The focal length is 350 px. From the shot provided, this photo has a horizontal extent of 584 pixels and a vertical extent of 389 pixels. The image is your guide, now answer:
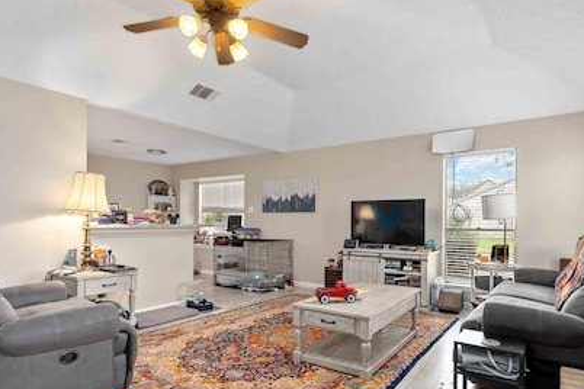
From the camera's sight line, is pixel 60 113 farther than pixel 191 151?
No

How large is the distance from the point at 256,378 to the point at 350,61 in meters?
3.35

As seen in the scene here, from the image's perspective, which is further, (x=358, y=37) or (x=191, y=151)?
(x=191, y=151)

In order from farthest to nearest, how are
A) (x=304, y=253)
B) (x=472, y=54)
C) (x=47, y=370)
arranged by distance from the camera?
(x=304, y=253) > (x=472, y=54) > (x=47, y=370)

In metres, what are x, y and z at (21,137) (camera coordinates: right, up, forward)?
(-2.49, 0.51, 3.55)

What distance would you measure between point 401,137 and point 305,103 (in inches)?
58.6

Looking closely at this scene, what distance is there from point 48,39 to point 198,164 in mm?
4753

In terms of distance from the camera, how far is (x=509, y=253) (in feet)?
13.4

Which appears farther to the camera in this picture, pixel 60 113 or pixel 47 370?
pixel 60 113

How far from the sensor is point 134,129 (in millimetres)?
5401

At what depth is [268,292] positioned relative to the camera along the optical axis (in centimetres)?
545

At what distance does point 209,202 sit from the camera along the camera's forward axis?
27.7ft

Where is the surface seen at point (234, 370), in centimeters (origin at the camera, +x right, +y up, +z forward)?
(-42, -133, 255)

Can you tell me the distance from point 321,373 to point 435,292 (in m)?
2.43

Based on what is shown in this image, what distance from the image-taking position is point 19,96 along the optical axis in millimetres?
3559

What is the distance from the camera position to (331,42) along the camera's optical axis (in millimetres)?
3704

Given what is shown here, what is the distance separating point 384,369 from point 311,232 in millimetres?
3630

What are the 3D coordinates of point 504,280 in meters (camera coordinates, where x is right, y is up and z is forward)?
(2.48, -1.01, 3.76)

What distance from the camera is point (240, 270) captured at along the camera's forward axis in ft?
20.6

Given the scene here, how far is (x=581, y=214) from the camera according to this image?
370 centimetres

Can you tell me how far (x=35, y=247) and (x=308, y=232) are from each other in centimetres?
376

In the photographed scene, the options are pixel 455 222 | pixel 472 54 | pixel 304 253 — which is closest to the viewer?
pixel 472 54

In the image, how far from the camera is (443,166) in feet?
15.6
